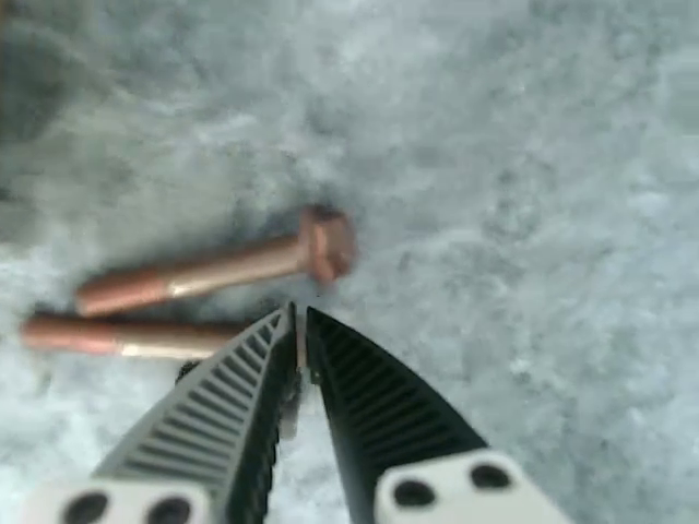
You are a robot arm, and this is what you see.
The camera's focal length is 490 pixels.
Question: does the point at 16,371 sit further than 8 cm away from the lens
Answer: Yes.

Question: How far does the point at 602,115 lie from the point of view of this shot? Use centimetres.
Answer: 11.0

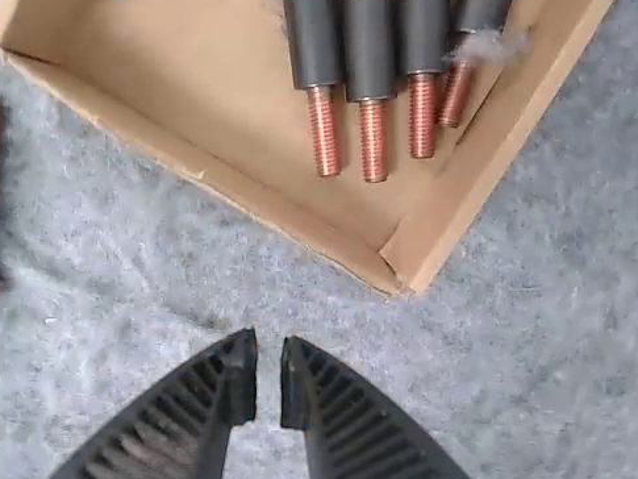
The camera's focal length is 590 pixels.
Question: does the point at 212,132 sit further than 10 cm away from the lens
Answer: Yes.

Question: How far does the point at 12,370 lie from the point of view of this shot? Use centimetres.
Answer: 23.4

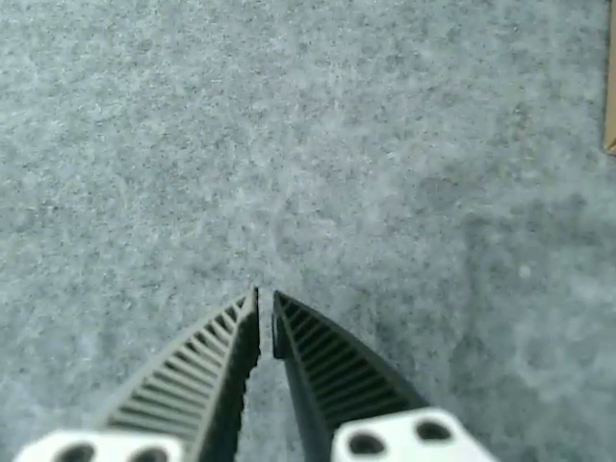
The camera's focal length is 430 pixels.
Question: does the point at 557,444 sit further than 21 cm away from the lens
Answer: No.

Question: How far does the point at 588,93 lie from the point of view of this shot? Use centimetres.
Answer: 18.0

